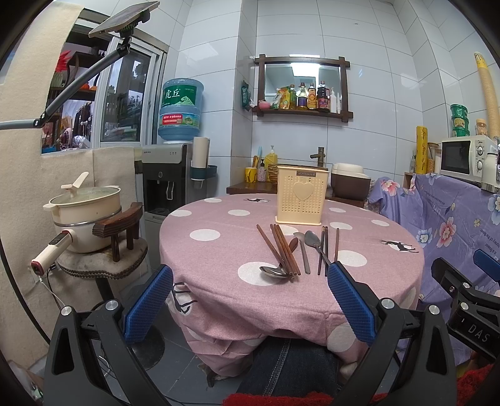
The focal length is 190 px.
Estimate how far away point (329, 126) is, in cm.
127.5
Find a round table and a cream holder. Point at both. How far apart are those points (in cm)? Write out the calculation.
Round table: pixel (218, 299), depth ≈ 24.2 cm
Cream holder: pixel (301, 195), depth ≈ 50.6 cm
Gap across the image ≈ 24.5 cm
Depth gap = 50.6 - 24.2 = 26.4 cm
Straight-line distance = √(gap across the image² + depth gap²) = √(24.5² + 26.4²) = 36.0 cm
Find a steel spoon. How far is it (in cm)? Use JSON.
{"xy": [273, 271], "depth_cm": 27.7}
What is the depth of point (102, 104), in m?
0.720
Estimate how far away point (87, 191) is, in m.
0.572
